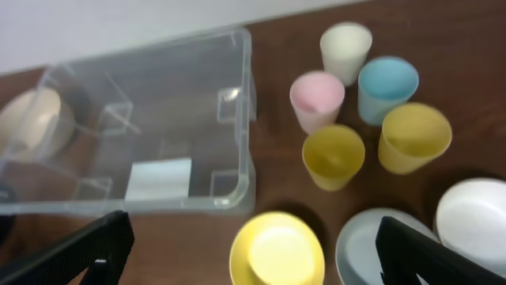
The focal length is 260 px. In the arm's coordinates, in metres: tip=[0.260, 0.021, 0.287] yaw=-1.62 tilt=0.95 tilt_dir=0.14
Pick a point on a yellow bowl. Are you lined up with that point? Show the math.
Yellow bowl: at (277, 252)
Going straight down, the gripper lands at: (305, 267)
Gap right in the image ≈ -0.038 m
Gap up in the image ≈ 0.019 m
Image right, in the arm's axes = (cos(yaw), sin(yaw)) = (cos(-1.62), sin(-1.62)) = (-0.049, -0.999)
Image up, in the arm's axes = (-sin(yaw), cos(yaw)) = (0.999, -0.049)
Move = gap right × image right + gap up × image up = -0.038 × (-0.049, -0.999) + 0.019 × (0.999, -0.049) = (0.021, 0.037) m
Goal = tip + move = (0.260, 0.021) + (0.021, 0.037) = (0.281, 0.058) m
Distance to move = √(0.021² + 0.037²) = 0.043 m
Lined up (within 0.02 m)? 0.043 ≥ 0.02, so no
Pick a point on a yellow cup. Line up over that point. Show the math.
Yellow cup: at (415, 139)
Going straight down, the gripper lands at: (305, 267)
Gap right in the image ≈ 0.168 m
Gap up in the image ≈ 0.157 m
Image right, in the arm's axes = (cos(yaw), sin(yaw)) = (cos(-1.62), sin(-1.62)) = (-0.049, -0.999)
Image up, in the arm's axes = (-sin(yaw), cos(yaw)) = (0.999, -0.049)
Move = gap right × image right + gap up × image up = 0.168 × (-0.049, -0.999) + 0.157 × (0.999, -0.049) = (0.149, -0.176) m
Goal = tip + move = (0.260, 0.021) + (0.149, -0.176) = (0.409, -0.155) m
Distance to move = √(0.149² + (-0.176)²) = 0.231 m
Lined up before the move (within 0.02 m)? 0.231 ≥ 0.02, so no
